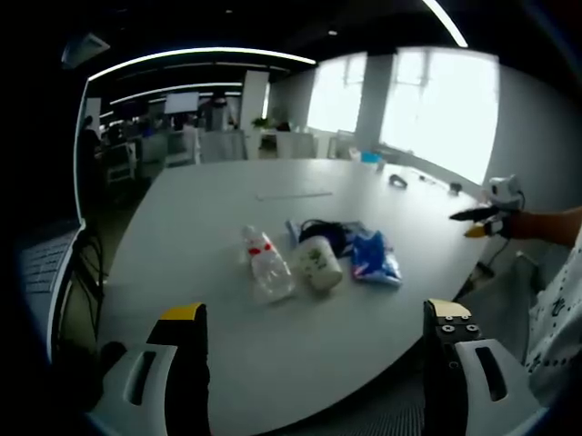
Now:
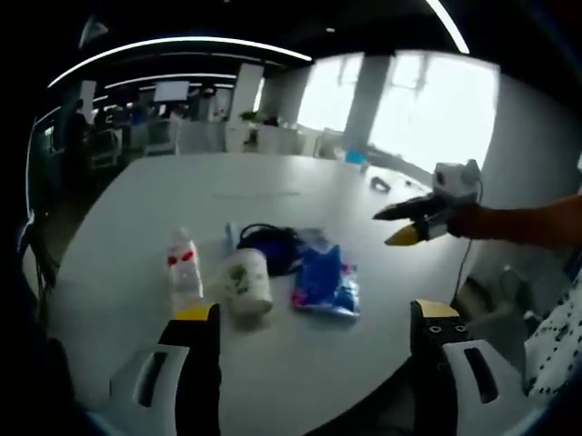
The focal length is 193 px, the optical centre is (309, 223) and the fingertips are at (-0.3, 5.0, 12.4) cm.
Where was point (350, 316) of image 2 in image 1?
[396, 282]
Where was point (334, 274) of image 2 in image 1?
[380, 253]
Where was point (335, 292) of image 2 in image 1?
[383, 266]
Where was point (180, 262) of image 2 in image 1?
[263, 251]
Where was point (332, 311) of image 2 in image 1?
[383, 280]
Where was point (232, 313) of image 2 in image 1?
[310, 287]
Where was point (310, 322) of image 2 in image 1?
[366, 289]
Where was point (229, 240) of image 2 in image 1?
[292, 233]
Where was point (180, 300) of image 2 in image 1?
[267, 282]
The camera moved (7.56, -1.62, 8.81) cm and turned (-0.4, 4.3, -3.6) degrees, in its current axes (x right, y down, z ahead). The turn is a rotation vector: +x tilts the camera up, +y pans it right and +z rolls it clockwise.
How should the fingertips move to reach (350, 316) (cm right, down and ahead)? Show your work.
Match in image 1: (396, 282)
Lens distortion: noticeable, but triangulation still works here
Corrected for the turn = (396, 282) rotated by (0.4, -4.3, 3.6) degrees = (375, 284)
Shift in y = 284 - 316 = -32 px
Pixels from centre = 284 - 223 = 61 px
Depth = (focal length × move down - pixels from centre × move ahead) / shift = (193 × (-1.62) - 61 × 8.81) / (-32) = (-312.66 - 537.41) / (-32) = -850.07 / (-32) = 26.6 cm
Right of the camera ≈ 6.3 cm
Down from the camera ≈ 14.2 cm
From the fingertips = (right, down, depth) - fingertips = (6.3, 14.2, 26.6) - (-0.3, 5.0, 12.4) = (6.6, 9.2, 14.2) cm
Is that point where the fingertips would close? no
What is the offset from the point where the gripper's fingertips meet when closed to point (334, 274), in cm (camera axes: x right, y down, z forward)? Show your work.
Match in image 1: (380, 253)
Lens distortion: too large to triangulate
Estimated depth ≈ 31.0 cm
Right of the camera ≈ 4.1 cm
Down from the camera ≈ 8.5 cm
From the fingertips = (right, down, depth) - fingertips = (4.1, 8.5, 31.0) - (-0.3, 5.0, 12.4) = (4.4, 3.5, 18.6) cm
Is that point where the fingertips would close? no
